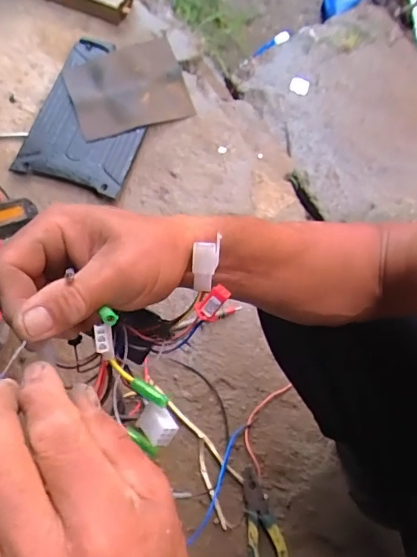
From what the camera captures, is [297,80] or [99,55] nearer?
[99,55]

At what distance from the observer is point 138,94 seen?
97.1cm

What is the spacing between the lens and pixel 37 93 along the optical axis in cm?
98.9

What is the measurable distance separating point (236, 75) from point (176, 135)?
16.48 inches

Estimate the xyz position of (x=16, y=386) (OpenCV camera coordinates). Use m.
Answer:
(-0.091, 0.051, 0.219)

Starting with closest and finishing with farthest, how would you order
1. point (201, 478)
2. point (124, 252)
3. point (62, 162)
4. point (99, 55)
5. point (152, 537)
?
1. point (152, 537)
2. point (124, 252)
3. point (201, 478)
4. point (62, 162)
5. point (99, 55)

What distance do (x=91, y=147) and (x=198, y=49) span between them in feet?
1.170

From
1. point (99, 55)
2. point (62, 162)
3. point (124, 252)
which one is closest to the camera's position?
point (124, 252)

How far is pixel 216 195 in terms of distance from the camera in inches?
36.21

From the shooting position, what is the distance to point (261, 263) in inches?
14.06

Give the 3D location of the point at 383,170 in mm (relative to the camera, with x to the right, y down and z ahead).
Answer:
(436, -270, 1175)

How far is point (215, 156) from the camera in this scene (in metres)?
0.957

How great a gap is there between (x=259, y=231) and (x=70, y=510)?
23.1 cm

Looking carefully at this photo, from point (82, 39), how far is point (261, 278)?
0.975 metres

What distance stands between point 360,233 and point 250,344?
1.431 feet

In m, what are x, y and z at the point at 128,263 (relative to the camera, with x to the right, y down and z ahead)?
(-0.043, -0.008, 0.252)

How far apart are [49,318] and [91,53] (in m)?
0.989

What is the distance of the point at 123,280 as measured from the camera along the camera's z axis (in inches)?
9.81

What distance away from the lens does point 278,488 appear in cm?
75.6

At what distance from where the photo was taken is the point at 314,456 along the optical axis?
77.3cm

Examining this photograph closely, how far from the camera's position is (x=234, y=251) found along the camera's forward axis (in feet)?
1.090
